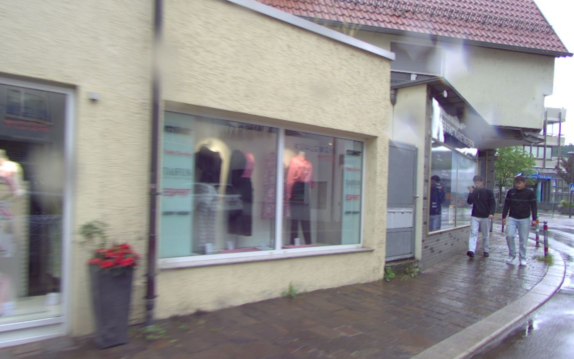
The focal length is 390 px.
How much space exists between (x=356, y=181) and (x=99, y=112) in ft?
13.6

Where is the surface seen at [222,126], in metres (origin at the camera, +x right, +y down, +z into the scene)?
(-0.95, -0.75, 5.71)

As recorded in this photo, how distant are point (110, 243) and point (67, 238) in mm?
396

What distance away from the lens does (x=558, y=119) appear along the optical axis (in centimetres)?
6262

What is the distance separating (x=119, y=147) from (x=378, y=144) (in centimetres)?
420

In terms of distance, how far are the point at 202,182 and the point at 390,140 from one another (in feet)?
11.1

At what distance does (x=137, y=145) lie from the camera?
404 cm

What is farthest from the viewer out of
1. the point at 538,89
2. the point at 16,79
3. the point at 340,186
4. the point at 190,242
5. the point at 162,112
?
the point at 538,89

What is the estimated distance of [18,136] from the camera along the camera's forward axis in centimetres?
533

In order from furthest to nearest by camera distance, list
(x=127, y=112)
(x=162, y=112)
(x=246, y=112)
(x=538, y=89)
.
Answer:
(x=538, y=89)
(x=246, y=112)
(x=162, y=112)
(x=127, y=112)

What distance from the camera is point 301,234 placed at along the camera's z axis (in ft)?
22.0

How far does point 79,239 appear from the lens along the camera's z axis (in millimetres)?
3615

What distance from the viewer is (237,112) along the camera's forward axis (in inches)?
196

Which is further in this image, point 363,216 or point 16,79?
point 363,216

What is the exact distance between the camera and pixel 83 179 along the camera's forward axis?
365 centimetres

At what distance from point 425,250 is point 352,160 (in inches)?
100

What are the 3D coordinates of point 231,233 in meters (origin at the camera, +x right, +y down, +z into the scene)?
(-0.82, 0.77, 5.75)

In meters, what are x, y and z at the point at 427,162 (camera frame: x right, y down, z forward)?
(2.61, -0.30, 7.63)

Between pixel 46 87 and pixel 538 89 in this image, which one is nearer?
pixel 46 87

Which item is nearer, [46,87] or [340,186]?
[46,87]

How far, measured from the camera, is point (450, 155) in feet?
30.5

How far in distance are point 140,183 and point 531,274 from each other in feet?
26.3

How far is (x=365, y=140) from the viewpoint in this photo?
22.0 feet
